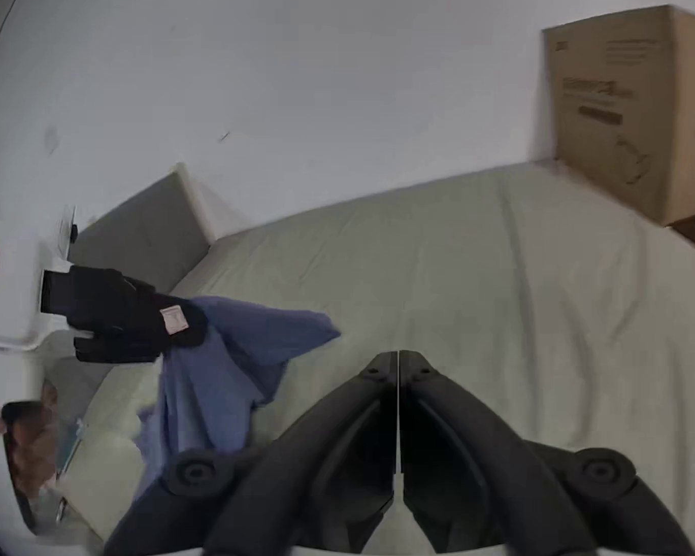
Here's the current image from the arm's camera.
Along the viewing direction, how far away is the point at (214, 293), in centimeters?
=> Approx. 81.3 cm
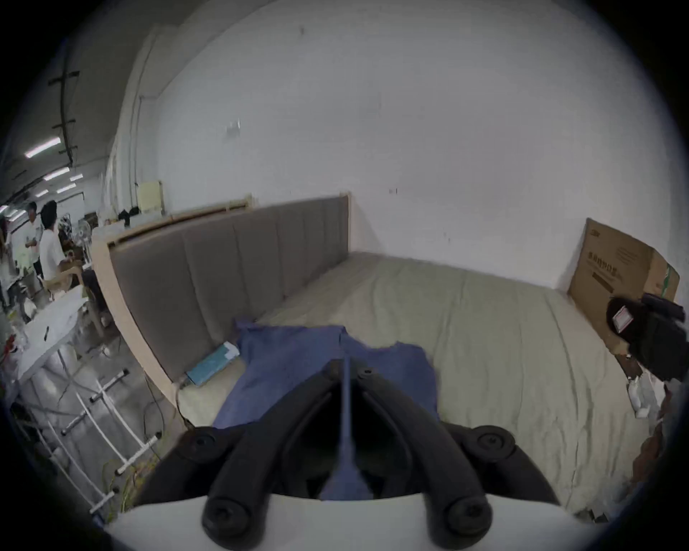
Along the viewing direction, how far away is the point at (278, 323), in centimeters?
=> Approx. 61.4 cm
